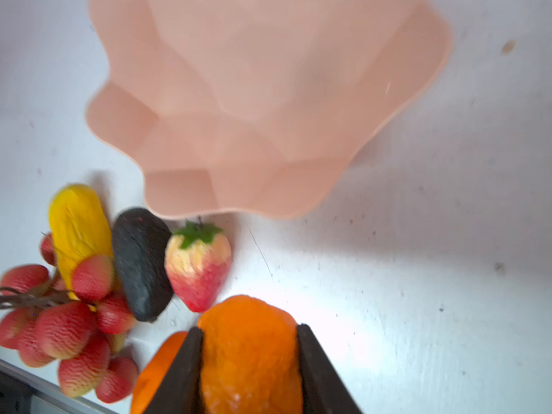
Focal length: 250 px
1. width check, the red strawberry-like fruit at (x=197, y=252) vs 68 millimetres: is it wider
no
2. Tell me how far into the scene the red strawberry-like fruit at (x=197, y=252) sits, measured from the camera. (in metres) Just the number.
0.180
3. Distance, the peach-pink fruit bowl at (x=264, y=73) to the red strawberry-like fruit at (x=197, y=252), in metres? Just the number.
0.150
